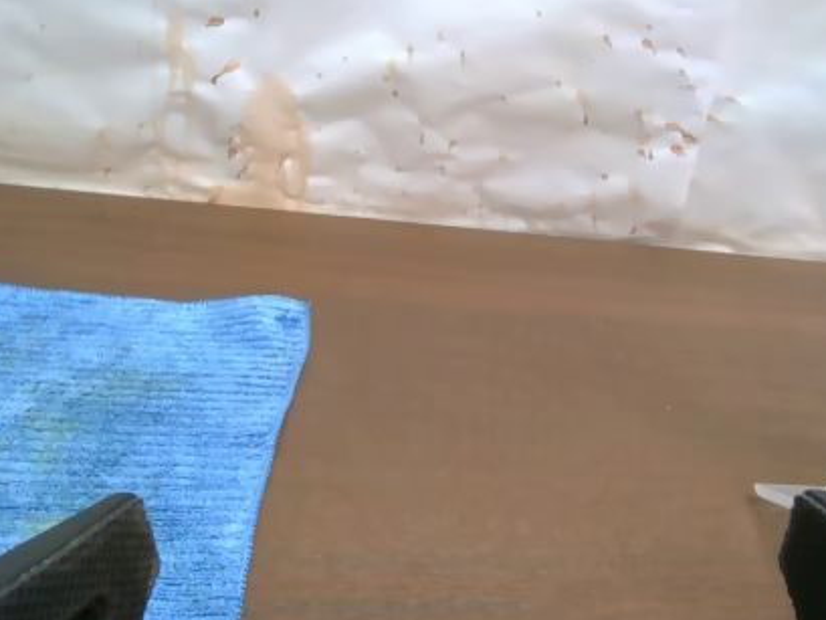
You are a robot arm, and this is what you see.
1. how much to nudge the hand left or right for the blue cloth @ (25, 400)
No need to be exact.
242 millimetres to the left
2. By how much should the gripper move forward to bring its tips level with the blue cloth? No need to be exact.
199 millimetres
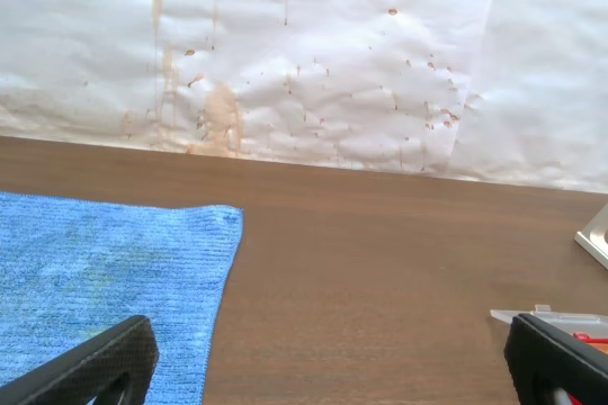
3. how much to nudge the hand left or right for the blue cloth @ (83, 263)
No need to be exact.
242 millimetres to the left
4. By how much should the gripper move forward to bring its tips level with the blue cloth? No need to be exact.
199 millimetres
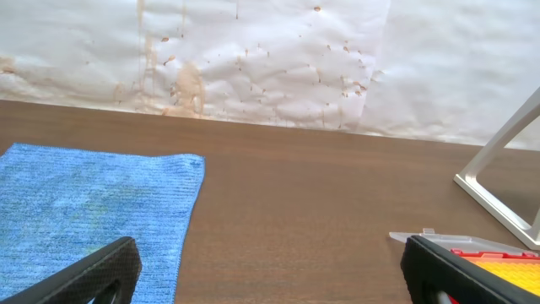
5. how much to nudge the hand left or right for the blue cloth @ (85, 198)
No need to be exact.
242 millimetres to the left
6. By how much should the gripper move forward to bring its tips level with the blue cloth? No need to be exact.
199 millimetres
